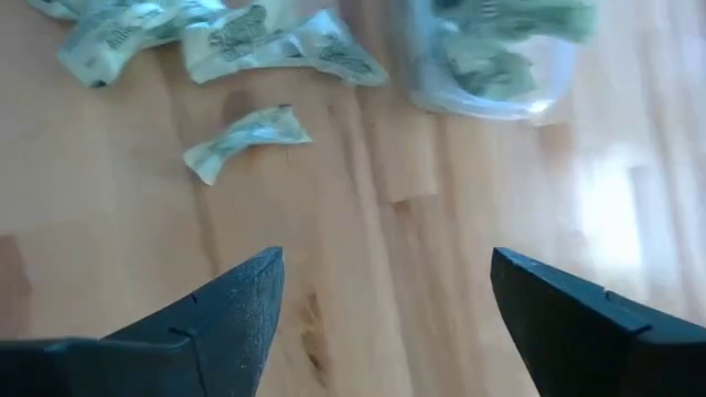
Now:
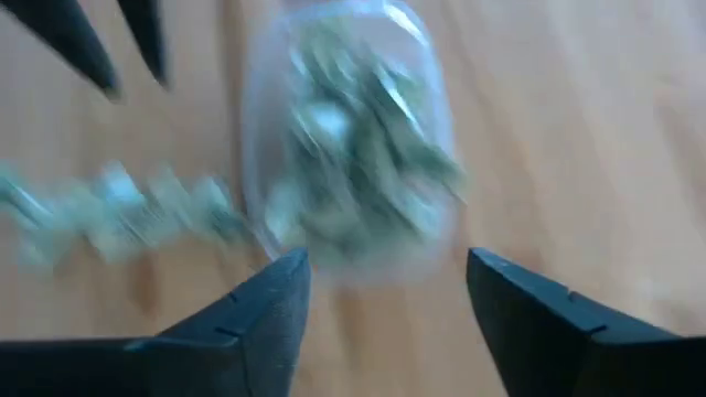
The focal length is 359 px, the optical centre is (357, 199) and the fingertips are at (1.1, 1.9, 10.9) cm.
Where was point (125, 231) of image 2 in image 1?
[221, 43]
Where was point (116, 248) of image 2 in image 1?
[211, 65]
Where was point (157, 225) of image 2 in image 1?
[263, 43]
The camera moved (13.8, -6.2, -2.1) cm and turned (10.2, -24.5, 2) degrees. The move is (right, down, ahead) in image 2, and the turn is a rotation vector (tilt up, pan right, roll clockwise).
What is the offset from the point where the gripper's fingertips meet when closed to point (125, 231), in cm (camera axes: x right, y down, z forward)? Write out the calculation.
In image 1: (221, 43)
Lens distortion: small
With the camera's turn undone = (221, 43) rotated by (-10.2, 24.5, -2) degrees = (380, 124)
Disparity in x = 380 − 125 = 255 px
Pixels from centre = 380 − 357 = 23 px
Depth = (focal length × move right − pixels from centre × move ahead) / disparity = (359 × 13.8 − 23 × (-2.1)) / 255 = (4954.2 − (-48.3)) / 255 = 5002.5 / 255 = 19.6 cm
Right of the camera = (x − centre x) × depth / focal length = (125 − 357) × 19.6 / 359 = -12.7 cm
Down from the camera = (y − centre y) × depth / focal length = (231 − 199) × 19.6 / 359 = 1.7 cm
Offset = (right, down, depth) − fingertips = (-12.7, 1.7, 19.6) − (1.1, 1.9, 10.9) = (-13.8, -0.2, 8.7) cm
Would the fingertips close on that exact spot? no
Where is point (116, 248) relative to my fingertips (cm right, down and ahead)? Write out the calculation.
In image 1: (211, 65)
Lens distortion: small
With the camera's turn undone = (211, 65) rotated by (-10.2, 24.5, -2) degrees = (372, 144)
Disparity in x = 372 − 116 = 256 px
Pixels from centre = 372 − 357 = 15 px
Depth = (focal length × move right − pixels from centre × move ahead) / disparity = (359 × 13.8 − 15 × (-2.1)) / 256 = (4954.2 − (-31.5)) / 256 = 4985.7 / 256 = 19.5 cm
Right of the camera ≈ -13.3 cm
Down from the camera ≈ 2.7 cm
Offset = (right, down, depth) − fingertips = (-13.3, 2.7, 19.5) − (1.1, 1.9, 10.9) = (-14.4, 0.8, 8.6) cm
Would the fingertips close on that exact spot? no
